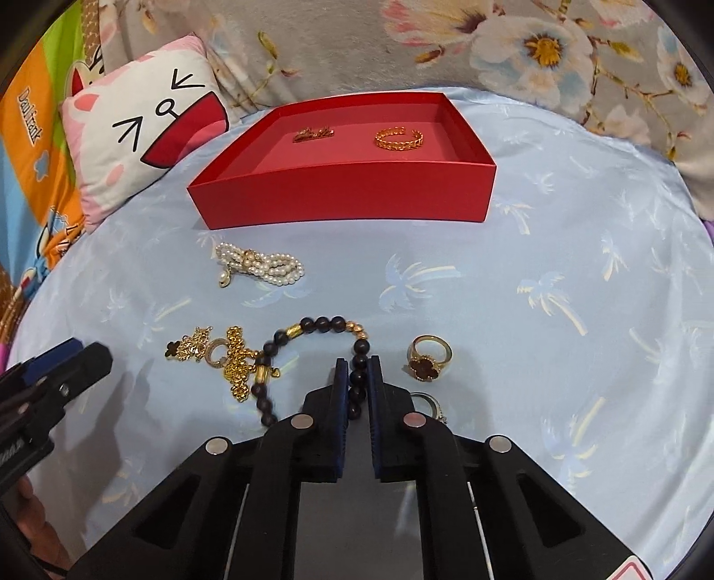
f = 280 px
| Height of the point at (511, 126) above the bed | 28 millimeters |
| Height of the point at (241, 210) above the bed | 16 millimeters |
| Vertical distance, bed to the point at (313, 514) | 0 millimeters |
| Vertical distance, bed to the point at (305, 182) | 35 millimeters |
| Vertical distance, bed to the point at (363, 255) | 0 millimeters |
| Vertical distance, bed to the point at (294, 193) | 27 millimeters |
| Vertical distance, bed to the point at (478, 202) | 18 millimeters |
